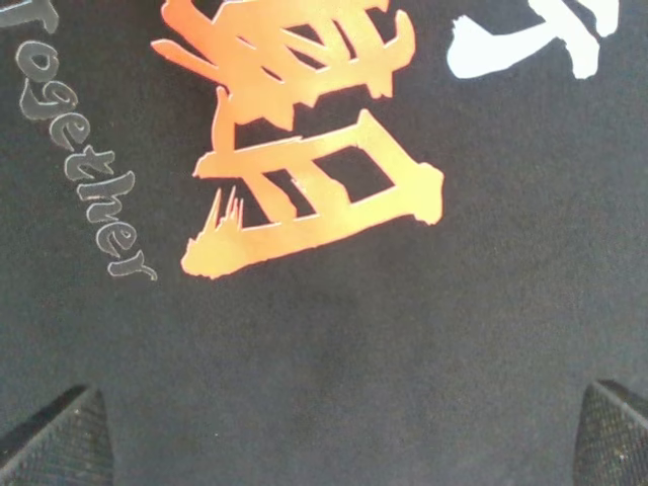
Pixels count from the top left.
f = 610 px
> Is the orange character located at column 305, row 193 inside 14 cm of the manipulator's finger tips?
Yes
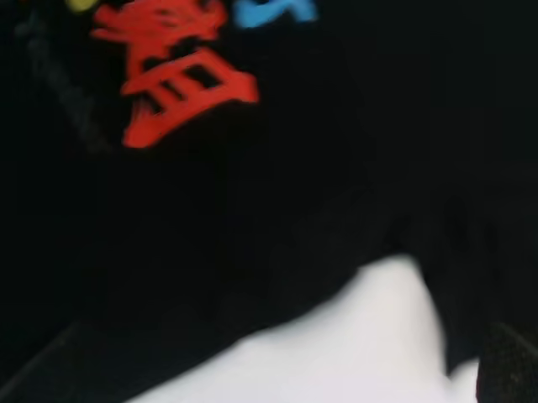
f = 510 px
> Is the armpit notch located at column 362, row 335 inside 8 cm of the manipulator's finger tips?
No
